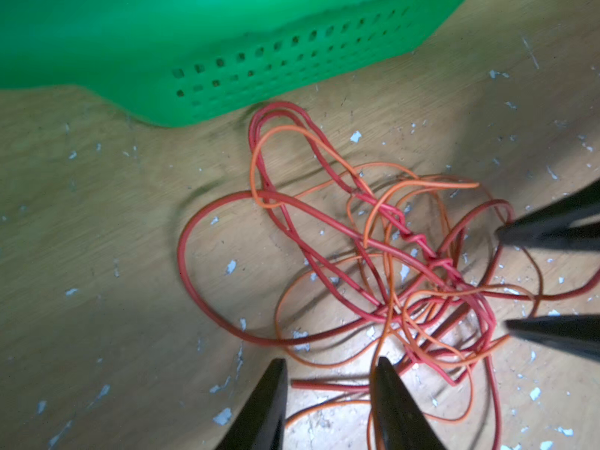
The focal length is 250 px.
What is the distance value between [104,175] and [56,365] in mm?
87

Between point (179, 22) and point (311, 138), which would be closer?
point (179, 22)

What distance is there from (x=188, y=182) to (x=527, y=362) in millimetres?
232

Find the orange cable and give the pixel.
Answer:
(288, 128)

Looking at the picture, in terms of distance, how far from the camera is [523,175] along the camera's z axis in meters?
0.163

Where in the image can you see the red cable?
[181, 257]

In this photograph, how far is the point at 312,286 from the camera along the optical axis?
5.65 inches

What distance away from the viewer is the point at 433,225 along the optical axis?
153 mm

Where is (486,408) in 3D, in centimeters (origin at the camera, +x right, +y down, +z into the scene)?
(11.4, 10.5, 14.1)

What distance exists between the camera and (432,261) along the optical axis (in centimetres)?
12.3

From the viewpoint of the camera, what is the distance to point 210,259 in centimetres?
14.2

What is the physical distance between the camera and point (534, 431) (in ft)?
0.461

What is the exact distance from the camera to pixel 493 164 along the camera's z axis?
0.162m

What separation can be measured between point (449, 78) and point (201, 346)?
22.1 cm

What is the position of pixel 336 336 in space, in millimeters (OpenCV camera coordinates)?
(22, 59, 141)

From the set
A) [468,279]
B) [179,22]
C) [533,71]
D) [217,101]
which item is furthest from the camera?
[533,71]

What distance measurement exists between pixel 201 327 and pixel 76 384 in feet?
0.191

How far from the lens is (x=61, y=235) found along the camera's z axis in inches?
5.47

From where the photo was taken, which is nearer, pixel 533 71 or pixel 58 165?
pixel 58 165
